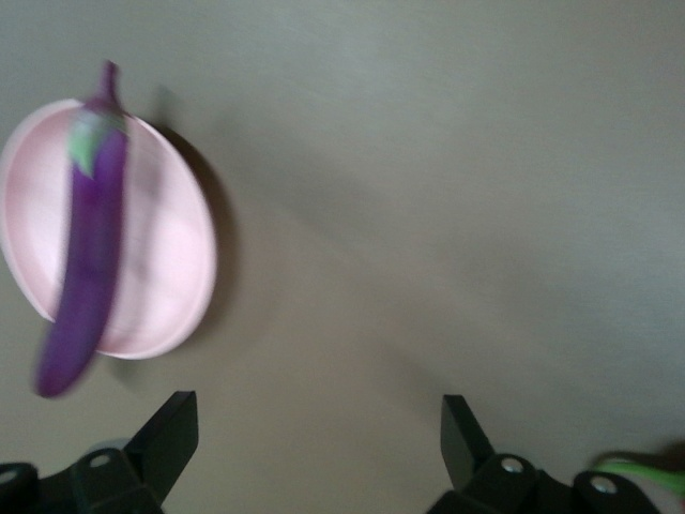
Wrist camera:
Q1. Depth comparison between the point at (43, 115) and the point at (111, 161): which is farther?
A1. point at (43, 115)

Q2. Depth comparison between the point at (452, 403) and the point at (138, 238): which is farther?
A2. point at (138, 238)

Q3. Camera distance of the point at (592, 457) in inches? Leave out the unit.
A3. 10.9

